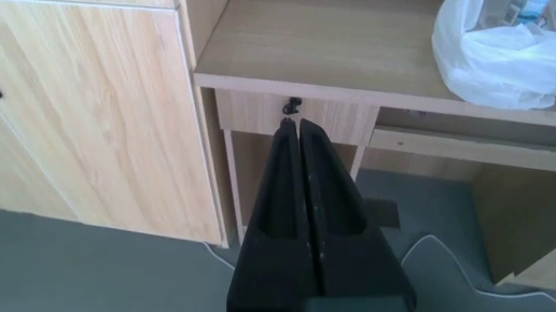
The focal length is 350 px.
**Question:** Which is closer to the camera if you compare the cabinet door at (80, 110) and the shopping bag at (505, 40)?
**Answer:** the shopping bag

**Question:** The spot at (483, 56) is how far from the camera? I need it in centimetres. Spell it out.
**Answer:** fifty-two centimetres

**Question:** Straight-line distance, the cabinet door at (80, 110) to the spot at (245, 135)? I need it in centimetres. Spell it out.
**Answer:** thirty-five centimetres

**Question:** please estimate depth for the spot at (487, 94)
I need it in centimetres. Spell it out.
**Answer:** fifty-five centimetres

